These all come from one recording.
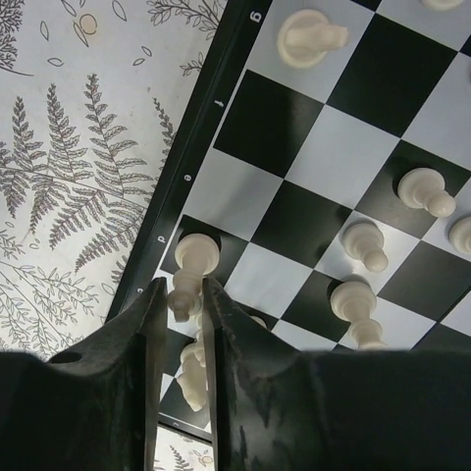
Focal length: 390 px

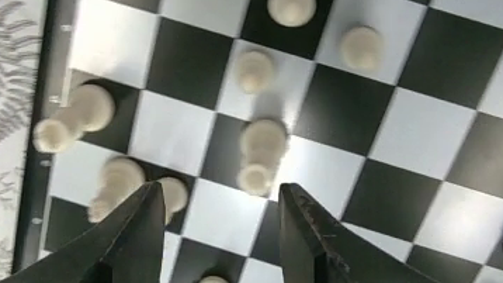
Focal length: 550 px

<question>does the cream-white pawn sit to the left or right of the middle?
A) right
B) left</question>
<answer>B)</answer>
